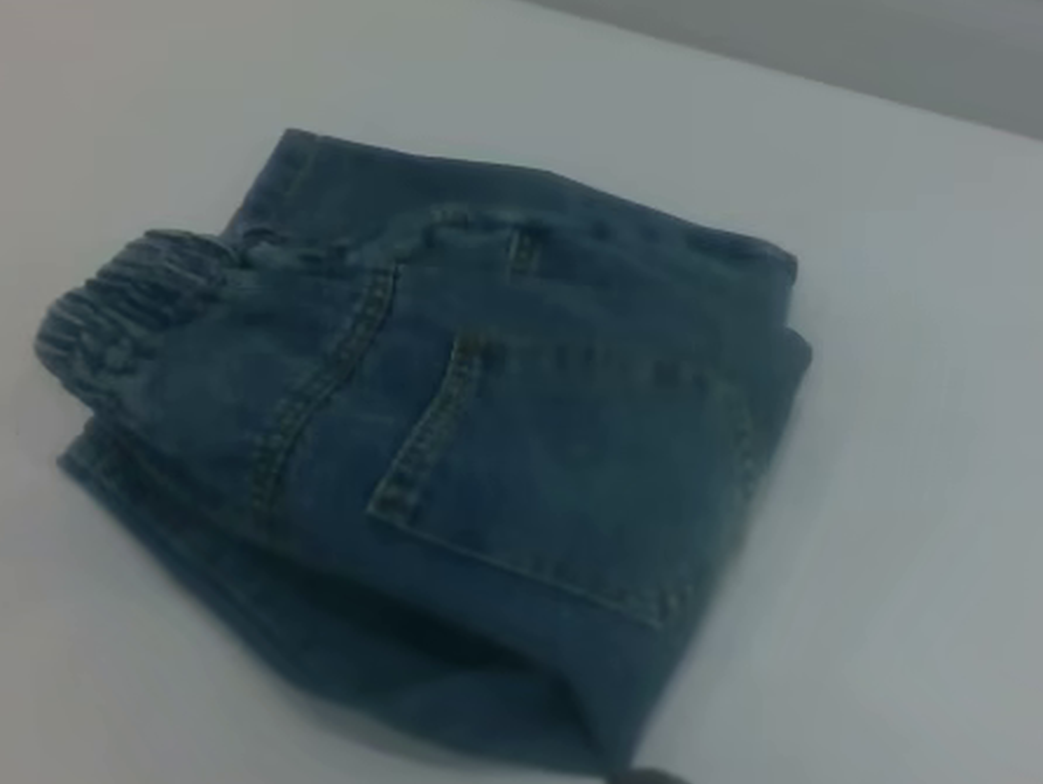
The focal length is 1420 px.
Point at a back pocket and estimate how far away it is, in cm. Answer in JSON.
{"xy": [592, 471], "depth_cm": 52.6}
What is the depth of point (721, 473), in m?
0.538
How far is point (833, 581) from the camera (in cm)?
55.1
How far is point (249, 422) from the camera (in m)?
0.518
